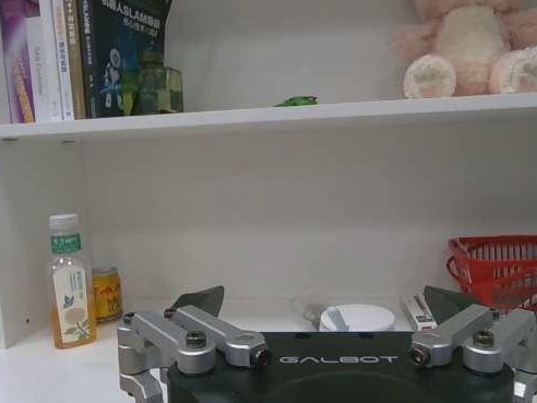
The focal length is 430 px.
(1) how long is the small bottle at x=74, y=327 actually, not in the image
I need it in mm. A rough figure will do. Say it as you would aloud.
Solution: two hundred five millimetres
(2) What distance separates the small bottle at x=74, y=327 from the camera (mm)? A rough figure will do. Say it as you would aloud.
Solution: six hundred sixty millimetres
